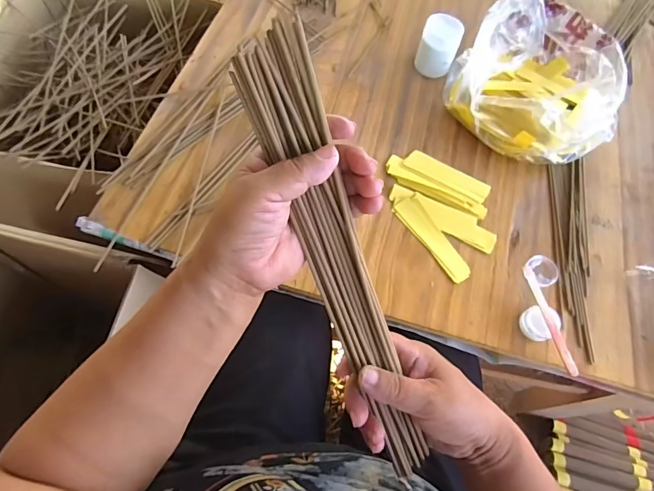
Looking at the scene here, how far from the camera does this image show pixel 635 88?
641mm

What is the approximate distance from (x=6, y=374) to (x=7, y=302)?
0.109 m

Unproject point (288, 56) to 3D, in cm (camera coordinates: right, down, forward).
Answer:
(-2.3, -11.2, 24.7)

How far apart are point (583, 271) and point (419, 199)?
214 mm

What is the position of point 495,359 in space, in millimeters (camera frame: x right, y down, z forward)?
(195, 131, 476)

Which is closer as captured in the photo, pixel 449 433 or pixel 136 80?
pixel 449 433

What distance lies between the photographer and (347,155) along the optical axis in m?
0.266

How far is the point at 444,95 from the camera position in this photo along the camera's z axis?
60.1cm

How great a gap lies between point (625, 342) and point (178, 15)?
32.36 inches

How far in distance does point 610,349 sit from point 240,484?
425mm

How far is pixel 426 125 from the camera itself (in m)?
0.584

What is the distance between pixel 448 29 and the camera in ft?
1.899

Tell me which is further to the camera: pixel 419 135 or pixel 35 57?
pixel 35 57

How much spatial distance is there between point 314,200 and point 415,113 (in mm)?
388

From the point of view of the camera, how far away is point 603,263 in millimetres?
502

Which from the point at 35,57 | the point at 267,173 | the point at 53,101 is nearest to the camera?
the point at 267,173

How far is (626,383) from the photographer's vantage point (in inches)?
17.51

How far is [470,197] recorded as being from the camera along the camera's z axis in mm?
529

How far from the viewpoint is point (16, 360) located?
64.6cm

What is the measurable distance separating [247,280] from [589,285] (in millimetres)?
428

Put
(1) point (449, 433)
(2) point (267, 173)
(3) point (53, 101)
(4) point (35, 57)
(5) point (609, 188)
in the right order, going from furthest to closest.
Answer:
(4) point (35, 57)
(3) point (53, 101)
(5) point (609, 188)
(1) point (449, 433)
(2) point (267, 173)

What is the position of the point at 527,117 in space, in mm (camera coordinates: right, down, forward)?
(248, -158, 511)
